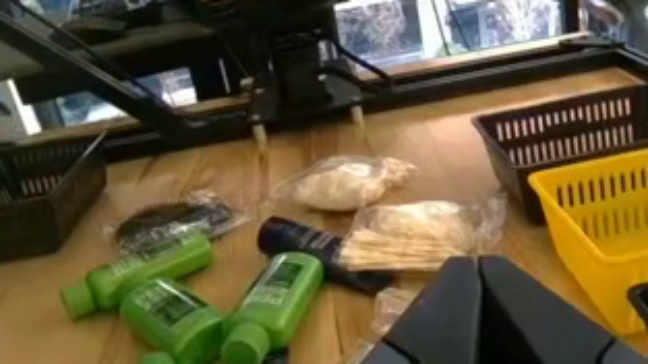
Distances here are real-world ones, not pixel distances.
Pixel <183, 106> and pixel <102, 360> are 19.8 inches apart.
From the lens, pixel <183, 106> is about 34.5 inches away.
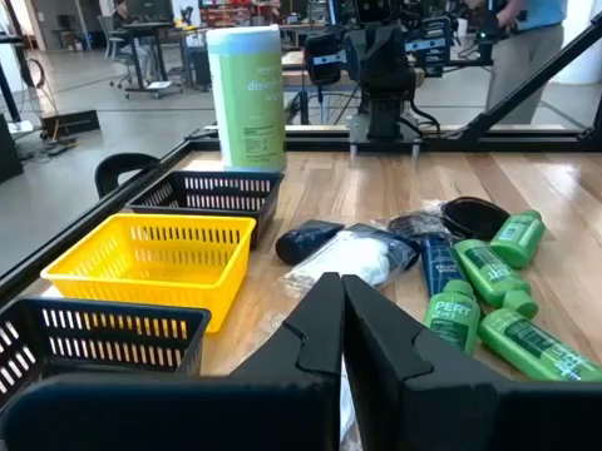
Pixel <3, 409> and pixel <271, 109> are 18.7 inches apart.
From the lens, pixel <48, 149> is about 145.6 inches away.
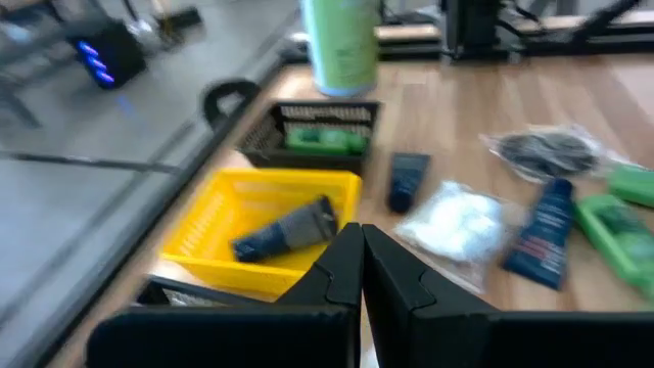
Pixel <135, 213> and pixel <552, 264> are 73.6 inches apart.
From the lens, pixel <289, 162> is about 14.7 inches away.
